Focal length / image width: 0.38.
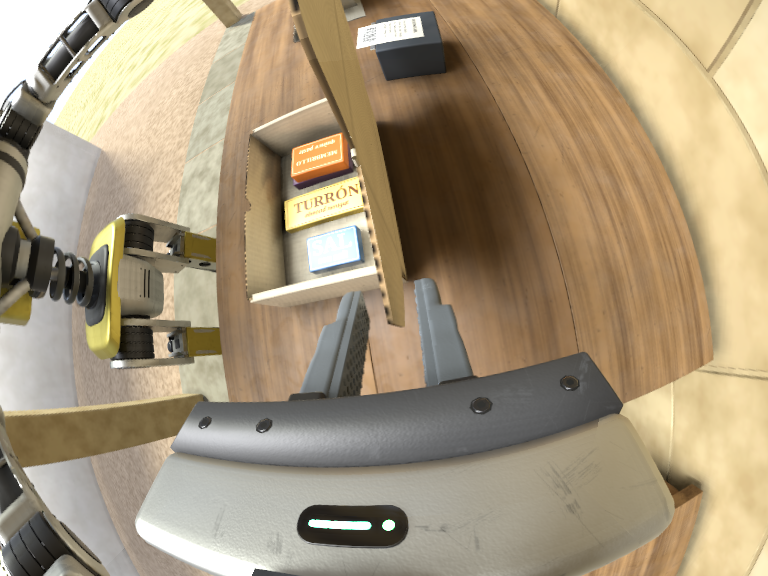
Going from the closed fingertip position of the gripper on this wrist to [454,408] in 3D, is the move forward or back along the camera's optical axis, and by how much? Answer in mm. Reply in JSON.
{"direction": "back", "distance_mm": 96}

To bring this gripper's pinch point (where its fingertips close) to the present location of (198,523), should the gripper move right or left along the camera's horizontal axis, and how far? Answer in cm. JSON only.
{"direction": "left", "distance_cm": 4.1}

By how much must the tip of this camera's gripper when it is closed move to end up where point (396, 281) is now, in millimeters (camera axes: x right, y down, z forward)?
(5, -12, 51)

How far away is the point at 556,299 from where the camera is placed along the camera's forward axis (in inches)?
12.70

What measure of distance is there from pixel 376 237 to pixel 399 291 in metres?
0.08

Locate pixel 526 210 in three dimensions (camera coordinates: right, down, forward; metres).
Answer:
(0.189, -0.103, 0.347)

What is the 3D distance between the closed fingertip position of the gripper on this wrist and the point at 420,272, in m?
0.23

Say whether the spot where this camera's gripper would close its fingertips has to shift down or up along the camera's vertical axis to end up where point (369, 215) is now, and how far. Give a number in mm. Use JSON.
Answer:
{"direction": "up", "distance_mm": 41}

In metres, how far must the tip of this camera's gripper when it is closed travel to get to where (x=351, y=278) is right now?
0.15

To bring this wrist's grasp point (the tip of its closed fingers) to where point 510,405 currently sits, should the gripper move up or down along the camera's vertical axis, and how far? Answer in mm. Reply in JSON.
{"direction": "down", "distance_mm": 17}

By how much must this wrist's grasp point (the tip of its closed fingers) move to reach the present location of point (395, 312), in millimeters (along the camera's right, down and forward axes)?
(2, 6, 7)

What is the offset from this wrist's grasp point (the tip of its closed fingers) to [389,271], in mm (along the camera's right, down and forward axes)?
(-1, -17, 15)

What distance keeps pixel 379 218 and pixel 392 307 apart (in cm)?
5.5

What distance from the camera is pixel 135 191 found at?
1963 mm

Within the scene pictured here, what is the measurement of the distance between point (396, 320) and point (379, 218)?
0.06 metres

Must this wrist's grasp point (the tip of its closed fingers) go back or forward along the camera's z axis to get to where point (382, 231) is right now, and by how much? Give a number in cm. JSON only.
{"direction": "forward", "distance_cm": 1.9}

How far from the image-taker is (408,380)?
35.5cm

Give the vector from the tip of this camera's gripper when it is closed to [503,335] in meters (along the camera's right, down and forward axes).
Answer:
(0.143, 0.051, 0.182)

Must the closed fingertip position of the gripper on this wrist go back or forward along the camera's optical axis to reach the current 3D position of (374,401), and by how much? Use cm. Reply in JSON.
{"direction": "back", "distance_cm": 8.9}

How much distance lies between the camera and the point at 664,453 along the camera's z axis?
351 mm
